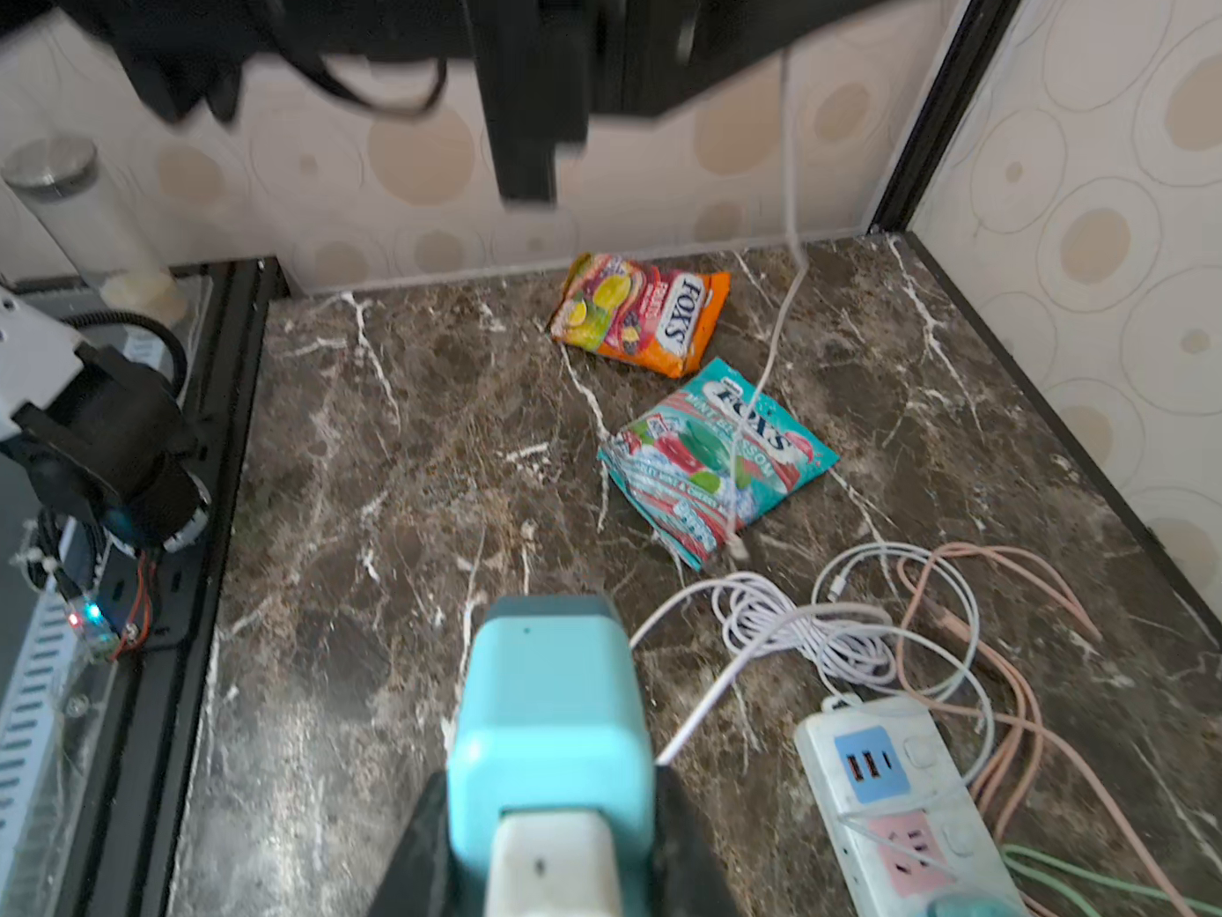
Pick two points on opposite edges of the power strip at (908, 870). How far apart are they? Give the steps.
Physical size ~ 8.3 cm
Endpoints: (851, 896), (989, 834)
Apparent size = sqrt((989 - 851)**2 + (896 - 834)**2) = 151 px
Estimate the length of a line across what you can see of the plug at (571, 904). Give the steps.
Physical size ~ 1.4 cm
Endpoints: (484, 904), (622, 904)
Apparent size = 622 - 484 = 138 px
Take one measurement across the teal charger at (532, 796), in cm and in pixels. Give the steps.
Physical size ~ 2.5 cm
Endpoints: (448, 796), (653, 796)
Apparent size = 653 - 448 = 205 px
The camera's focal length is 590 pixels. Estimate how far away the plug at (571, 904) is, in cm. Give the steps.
Depth = focal length * physical size / apparent size = 590 * 1.4 / 138 = 6.0 cm
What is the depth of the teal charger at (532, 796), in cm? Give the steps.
Depth = focal length * physical size / apparent size = 590 * 2.5 / 205 = 7.2 cm
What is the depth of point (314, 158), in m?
0.578
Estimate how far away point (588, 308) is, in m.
0.566
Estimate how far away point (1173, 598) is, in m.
0.435
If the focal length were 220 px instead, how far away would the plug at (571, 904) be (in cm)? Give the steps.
Depth = focal length * physical size / apparent size = 220 * 1.4 / 138 = 2.2 cm
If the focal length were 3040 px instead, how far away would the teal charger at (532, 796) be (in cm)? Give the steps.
Depth = focal length * physical size / apparent size = 3040 * 2.5 / 205 = 37.1 cm
